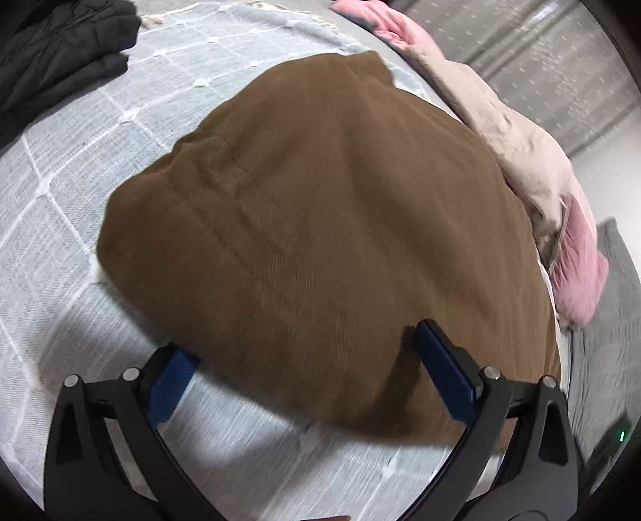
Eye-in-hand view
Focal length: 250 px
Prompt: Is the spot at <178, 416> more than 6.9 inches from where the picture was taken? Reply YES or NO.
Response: NO

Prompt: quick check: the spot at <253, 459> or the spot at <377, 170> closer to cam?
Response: the spot at <253, 459>

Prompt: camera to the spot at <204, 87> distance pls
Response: 6.0 inches

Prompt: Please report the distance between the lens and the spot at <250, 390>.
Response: 3.8 inches

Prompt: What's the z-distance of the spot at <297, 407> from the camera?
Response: 3.9 inches

